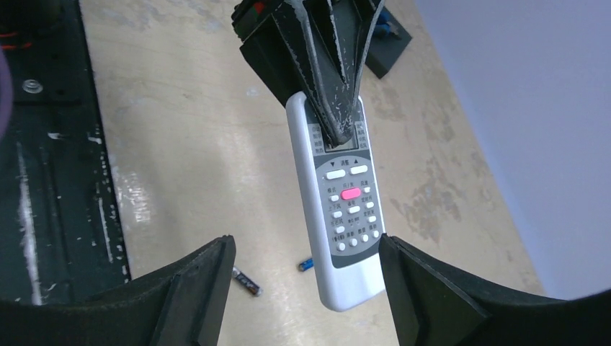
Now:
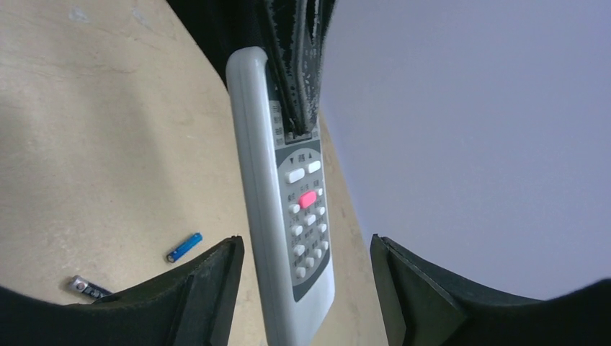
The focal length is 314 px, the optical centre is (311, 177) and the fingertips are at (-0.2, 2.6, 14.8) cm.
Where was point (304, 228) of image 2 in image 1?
[345, 214]
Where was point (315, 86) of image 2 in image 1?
[348, 110]
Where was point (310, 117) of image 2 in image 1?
[343, 132]
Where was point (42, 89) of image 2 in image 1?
[227, 141]
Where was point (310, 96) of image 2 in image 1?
[341, 117]
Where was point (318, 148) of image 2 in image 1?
[366, 156]
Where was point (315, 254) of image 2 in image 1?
[361, 237]
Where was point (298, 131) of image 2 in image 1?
[334, 143]
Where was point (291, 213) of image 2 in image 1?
[331, 201]
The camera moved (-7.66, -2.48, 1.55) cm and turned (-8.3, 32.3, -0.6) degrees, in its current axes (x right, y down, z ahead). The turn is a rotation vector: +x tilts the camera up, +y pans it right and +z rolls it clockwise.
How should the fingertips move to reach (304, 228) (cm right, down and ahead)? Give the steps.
In image 1: (345, 214)
Lens distortion: small
Without the rotation = (345, 214) rotated by (8.3, -32.3, 0.6) degrees = (157, 168)
Parallax in x = 157 − 304 = -147 px
Pixels from centre = 157 − 311 = -154 px
Depth = (focal length × move right − pixels from centre × move ahead) / parallax = (314 × (-7.66) − (-154) × 1.55) / (-147) = (-2405.24 − (-238.7)) / (-147) = -2166.54 / (-147) = 14.7 cm
Right of the camera = (x − centre x) × depth / focal length = (304 − 311) × 14.7 / 314 = -0.3 cm
Down from the camera = (y − centre y) × depth / focal length = (228 − 177) × 14.7 / 314 = 2.4 cm
Offset = (right, down, depth) − fingertips = (-0.3, 2.4, 14.7) − (-0.2, 2.6, 14.8) = (-0.1, -0.2, -0.1) cm
Would closing now pinch that exact spot? yes
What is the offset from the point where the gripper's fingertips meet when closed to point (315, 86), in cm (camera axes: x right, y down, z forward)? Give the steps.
In image 1: (348, 110)
Lens distortion: small
Without the rotation = (348, 110) rotated by (8.3, -32.3, 0.6) degrees = (159, 49)
Parallax in x = 159 − 315 = -156 px
Pixels from centre = 159 − 311 = -152 px
Depth = (focal length × move right − pixels from centre × move ahead) / parallax = (314 × (-7.66) − (-152) × 1.55) / (-156) = (-2405.24 − (-235.6)) / (-156) = -2169.64 / (-156) = 13.9 cm
Right of the camera = (x − centre x) × depth / focal length = (315 − 311) × 13.9 / 314 = 0.2 cm
Down from the camera = (y − centre y) × depth / focal length = (86 − 177) × 13.9 / 314 = -4.0 cm
Offset = (right, down, depth) − fingertips = (0.2, -4.0, 13.9) − (-0.2, 2.6, 14.8) = (0.4, -6.6, -0.9) cm
Would closing now pinch that exact spot? no
